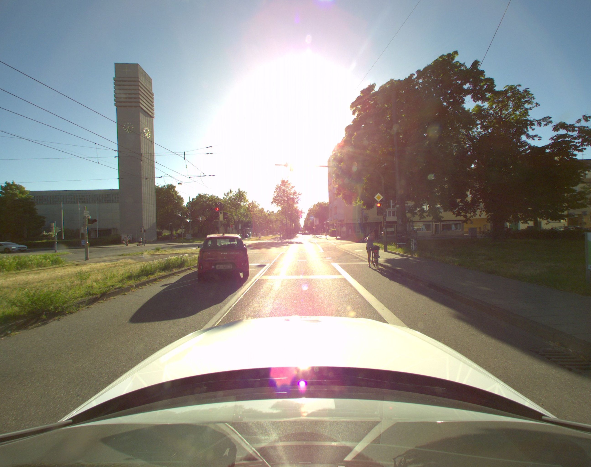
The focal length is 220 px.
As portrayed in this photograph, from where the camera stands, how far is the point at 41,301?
411 centimetres

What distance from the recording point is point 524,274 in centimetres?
617

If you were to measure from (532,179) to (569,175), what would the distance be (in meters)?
50.8

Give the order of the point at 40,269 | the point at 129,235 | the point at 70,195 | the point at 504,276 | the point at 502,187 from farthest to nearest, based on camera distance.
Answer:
the point at 70,195 → the point at 129,235 → the point at 502,187 → the point at 40,269 → the point at 504,276

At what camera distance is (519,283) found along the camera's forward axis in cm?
534

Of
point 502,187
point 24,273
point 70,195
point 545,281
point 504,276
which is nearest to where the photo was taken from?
point 545,281

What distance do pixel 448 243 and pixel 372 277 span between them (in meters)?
15.2

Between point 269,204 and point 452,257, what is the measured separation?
153ft

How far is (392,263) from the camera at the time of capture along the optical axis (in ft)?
30.2

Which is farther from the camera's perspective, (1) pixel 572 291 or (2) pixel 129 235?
(2) pixel 129 235

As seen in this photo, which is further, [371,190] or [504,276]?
[371,190]

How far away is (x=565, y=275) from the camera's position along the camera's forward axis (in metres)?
5.77

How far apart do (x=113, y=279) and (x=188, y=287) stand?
3.07 meters

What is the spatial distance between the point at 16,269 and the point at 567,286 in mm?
19052

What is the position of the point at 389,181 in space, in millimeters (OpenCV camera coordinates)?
(6705, -3765, 16506)

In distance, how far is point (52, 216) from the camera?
62452 mm

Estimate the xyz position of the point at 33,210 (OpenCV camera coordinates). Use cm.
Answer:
(-6621, -544, 5510)

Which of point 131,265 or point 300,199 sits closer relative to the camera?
point 131,265

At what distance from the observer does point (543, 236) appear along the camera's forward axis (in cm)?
1939

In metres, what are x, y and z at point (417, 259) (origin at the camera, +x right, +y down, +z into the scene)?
(5.32, 1.20, 9.99)

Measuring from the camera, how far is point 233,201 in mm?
49777

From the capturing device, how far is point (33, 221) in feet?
178

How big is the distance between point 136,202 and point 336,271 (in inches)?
2225
